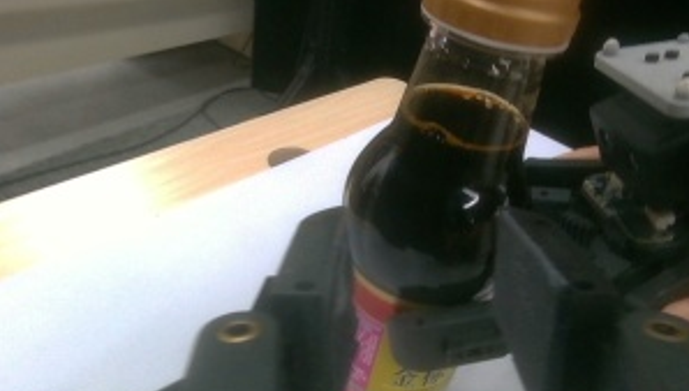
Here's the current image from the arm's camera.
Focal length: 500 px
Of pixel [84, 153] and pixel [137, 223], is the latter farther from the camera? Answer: No.
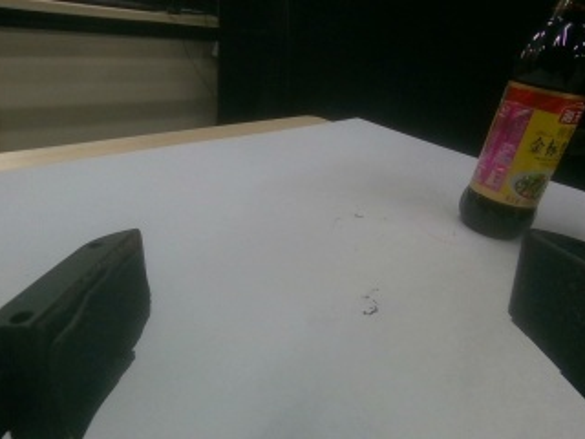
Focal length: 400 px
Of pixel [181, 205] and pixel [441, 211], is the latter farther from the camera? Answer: Yes.
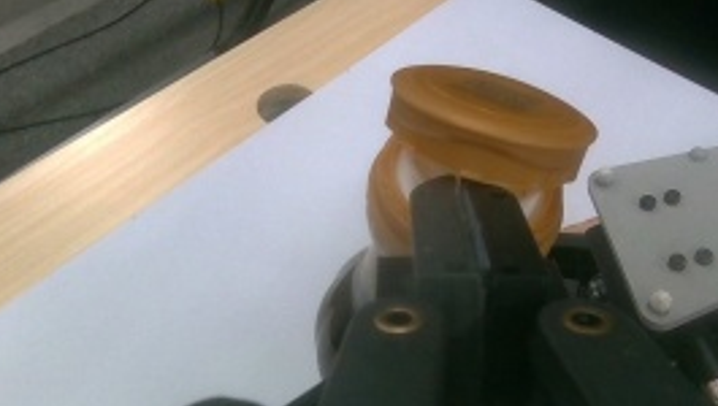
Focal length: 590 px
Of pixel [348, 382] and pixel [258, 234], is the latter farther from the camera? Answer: Yes.
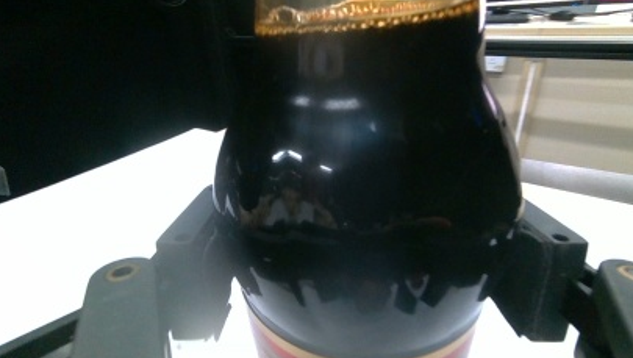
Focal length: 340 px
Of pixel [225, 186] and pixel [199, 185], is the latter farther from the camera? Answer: Yes.
